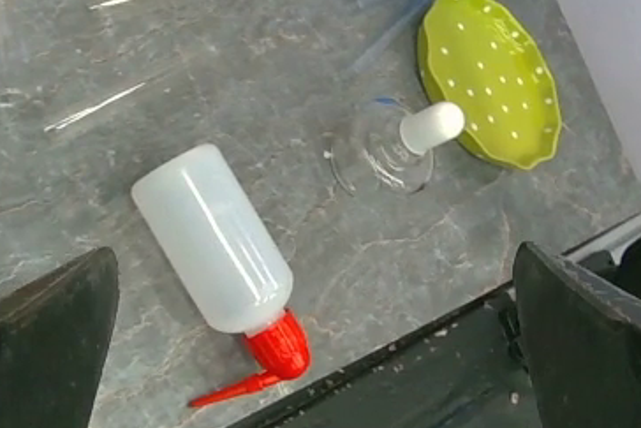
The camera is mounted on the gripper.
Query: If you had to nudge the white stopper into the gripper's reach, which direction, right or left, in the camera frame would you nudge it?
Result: left
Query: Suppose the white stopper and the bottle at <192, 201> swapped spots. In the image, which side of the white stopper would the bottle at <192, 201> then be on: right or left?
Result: right
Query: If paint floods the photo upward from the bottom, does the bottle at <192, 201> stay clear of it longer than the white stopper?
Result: no
